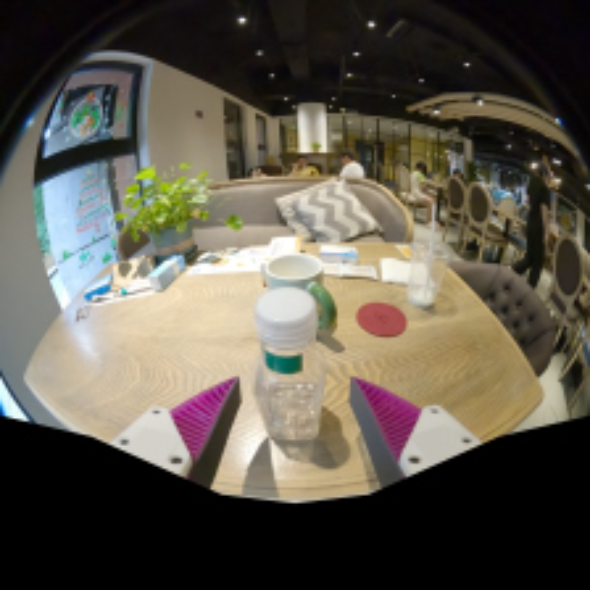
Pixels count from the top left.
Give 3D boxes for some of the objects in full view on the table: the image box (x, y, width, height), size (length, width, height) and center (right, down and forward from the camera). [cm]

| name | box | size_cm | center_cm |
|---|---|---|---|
| clear plastic bottle | [255, 287, 72, 153] | [5.0, 4.5, 16.4] | [-0.2, 7.9, 17.8] |

